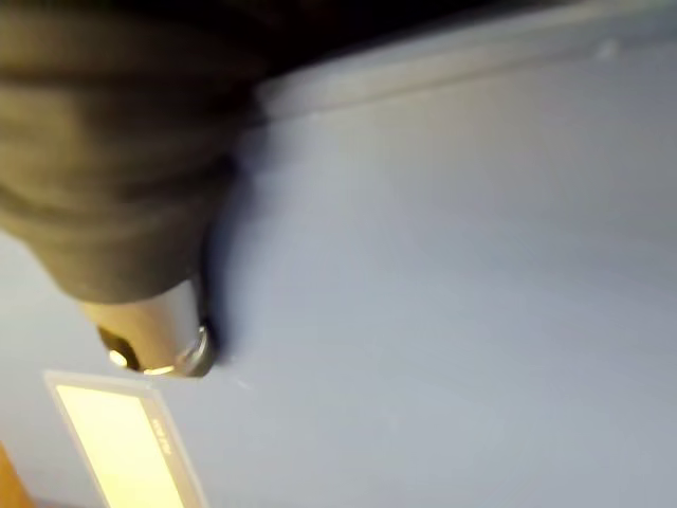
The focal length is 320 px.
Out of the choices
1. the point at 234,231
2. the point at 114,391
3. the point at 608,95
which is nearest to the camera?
the point at 608,95

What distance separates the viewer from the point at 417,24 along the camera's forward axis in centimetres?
6.0

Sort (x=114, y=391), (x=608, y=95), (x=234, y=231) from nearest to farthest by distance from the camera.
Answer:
(x=608, y=95), (x=234, y=231), (x=114, y=391)

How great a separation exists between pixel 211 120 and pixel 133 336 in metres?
0.07

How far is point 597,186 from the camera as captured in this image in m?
0.06

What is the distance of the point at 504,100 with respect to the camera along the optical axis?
0.06 meters

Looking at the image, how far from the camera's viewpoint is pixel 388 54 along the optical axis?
6.2 centimetres

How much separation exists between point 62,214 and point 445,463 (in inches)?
4.78

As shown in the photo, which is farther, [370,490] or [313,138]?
[370,490]

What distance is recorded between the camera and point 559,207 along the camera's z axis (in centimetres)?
6.3

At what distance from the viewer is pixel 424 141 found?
0.06 metres

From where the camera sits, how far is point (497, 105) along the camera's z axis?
5.9 centimetres

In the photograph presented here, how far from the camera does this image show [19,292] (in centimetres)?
11.4

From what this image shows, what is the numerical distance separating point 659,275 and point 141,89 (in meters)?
0.14

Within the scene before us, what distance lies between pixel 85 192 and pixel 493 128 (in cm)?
7.8

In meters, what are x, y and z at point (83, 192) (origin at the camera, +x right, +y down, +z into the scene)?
(-0.046, -0.014, 0.061)

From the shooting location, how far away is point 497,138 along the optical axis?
2.41 inches

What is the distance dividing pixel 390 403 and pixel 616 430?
81 millimetres

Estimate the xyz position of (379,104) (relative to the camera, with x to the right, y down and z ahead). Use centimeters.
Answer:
(1.0, -3.2, 6.4)

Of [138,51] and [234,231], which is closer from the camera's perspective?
[138,51]

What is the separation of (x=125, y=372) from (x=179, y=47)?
106mm

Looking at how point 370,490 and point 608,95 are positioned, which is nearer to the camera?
point 608,95

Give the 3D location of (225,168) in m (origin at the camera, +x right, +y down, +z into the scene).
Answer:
(-0.023, -0.022, 0.074)
